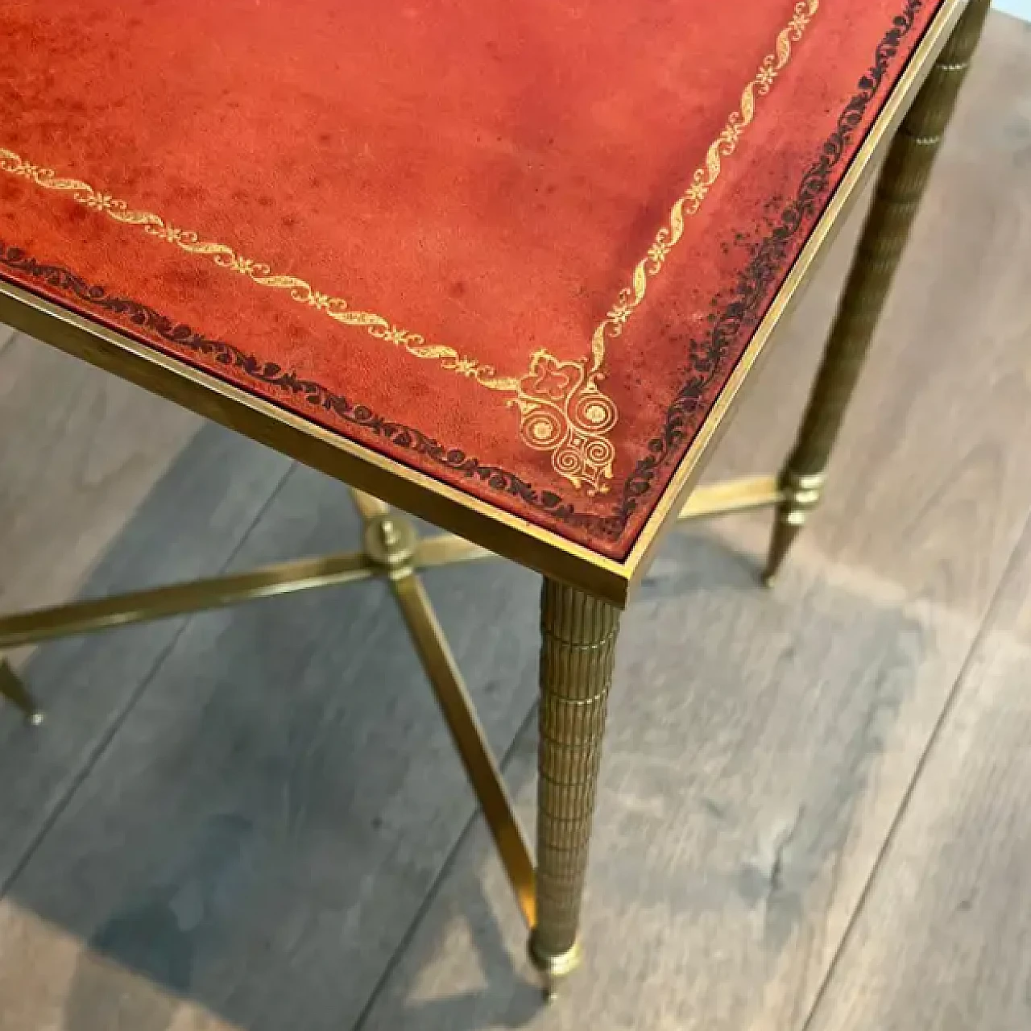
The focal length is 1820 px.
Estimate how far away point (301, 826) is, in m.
1.274
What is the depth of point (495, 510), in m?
0.747
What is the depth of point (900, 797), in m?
1.282
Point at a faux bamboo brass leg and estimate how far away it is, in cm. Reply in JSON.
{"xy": [569, 765], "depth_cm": 90.3}
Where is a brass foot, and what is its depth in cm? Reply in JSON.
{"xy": [791, 516], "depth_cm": 128.2}
